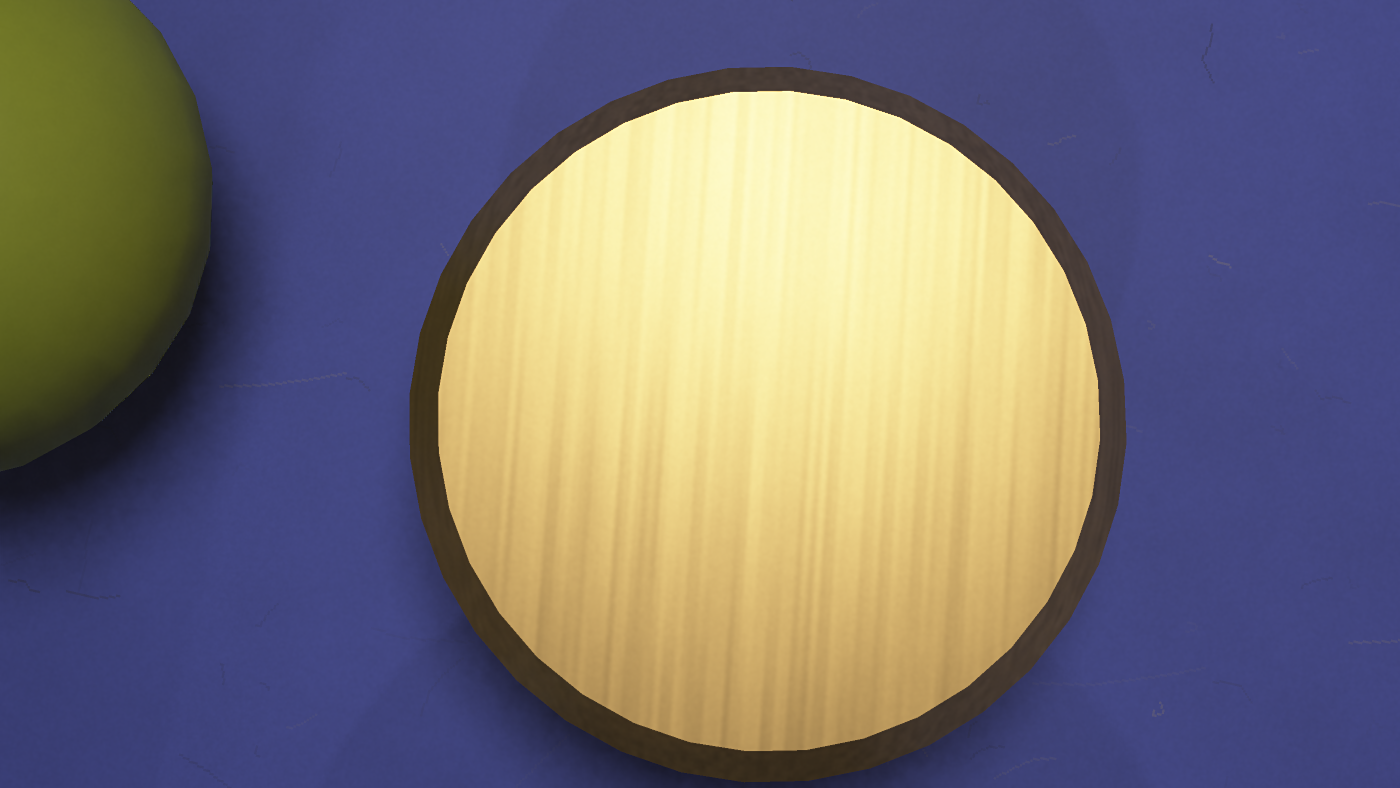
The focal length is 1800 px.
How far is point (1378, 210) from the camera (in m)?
0.247
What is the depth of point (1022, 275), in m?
0.211
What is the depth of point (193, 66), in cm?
24.9
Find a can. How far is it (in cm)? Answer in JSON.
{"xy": [767, 424], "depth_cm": 20.9}
